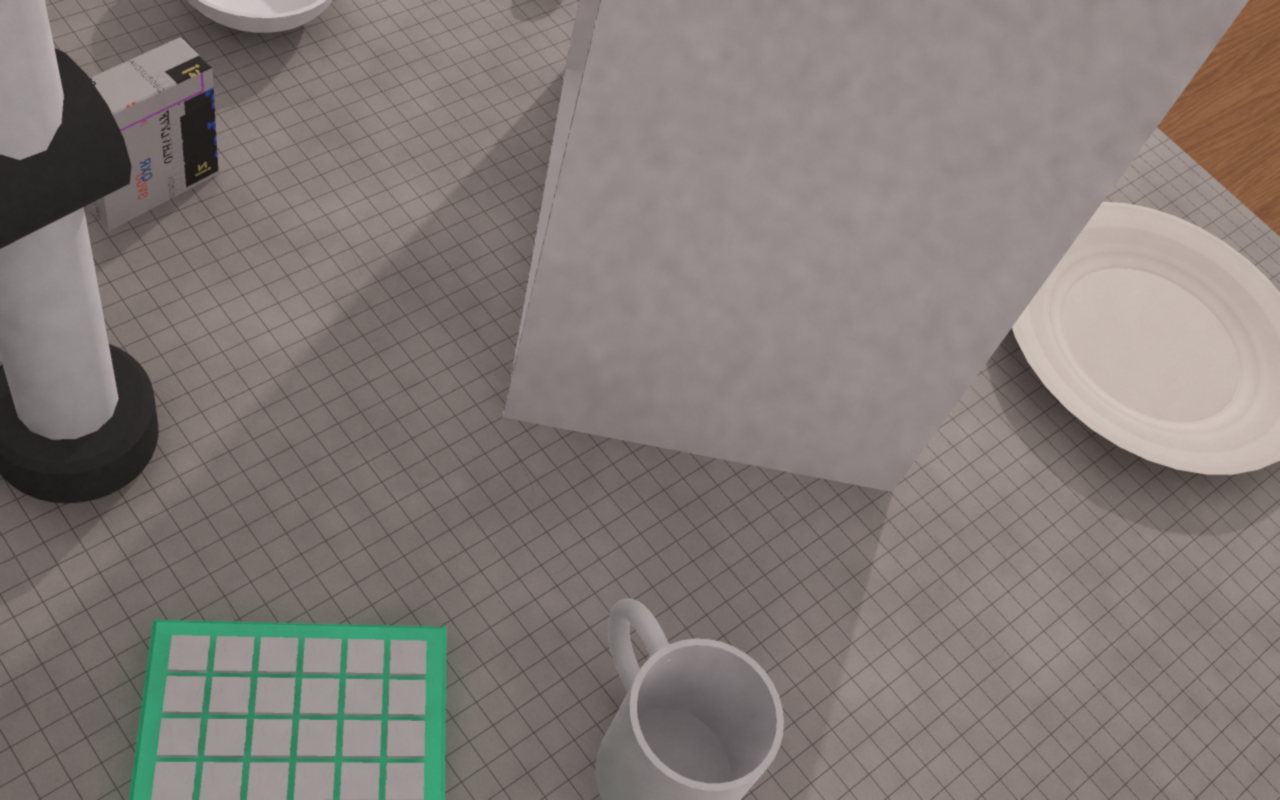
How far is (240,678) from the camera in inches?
23.77

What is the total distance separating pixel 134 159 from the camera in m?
0.71

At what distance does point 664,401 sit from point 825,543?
0.12 meters

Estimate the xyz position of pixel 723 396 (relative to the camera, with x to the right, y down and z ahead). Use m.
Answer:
(0.042, -0.002, 0.693)

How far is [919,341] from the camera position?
64.3cm

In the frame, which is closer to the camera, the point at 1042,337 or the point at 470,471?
the point at 470,471

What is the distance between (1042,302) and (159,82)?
1.700 feet

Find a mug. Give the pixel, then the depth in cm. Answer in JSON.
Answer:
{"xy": [685, 717], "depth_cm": 65.1}

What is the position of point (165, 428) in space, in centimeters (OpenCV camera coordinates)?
(-23.4, 1.4, 68.2)

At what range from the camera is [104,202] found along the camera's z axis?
2.362 feet

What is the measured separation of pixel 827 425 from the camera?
0.71m

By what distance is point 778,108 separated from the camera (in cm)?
53.3

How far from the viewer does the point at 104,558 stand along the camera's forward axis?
2.095 ft

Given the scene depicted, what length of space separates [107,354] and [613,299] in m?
0.23

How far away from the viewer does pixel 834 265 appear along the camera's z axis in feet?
1.99

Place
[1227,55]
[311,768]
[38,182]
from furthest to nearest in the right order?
[1227,55]
[311,768]
[38,182]

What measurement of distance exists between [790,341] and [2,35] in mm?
357

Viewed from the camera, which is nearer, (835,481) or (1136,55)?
(1136,55)

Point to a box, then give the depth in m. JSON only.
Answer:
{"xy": [160, 128], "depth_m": 0.712}
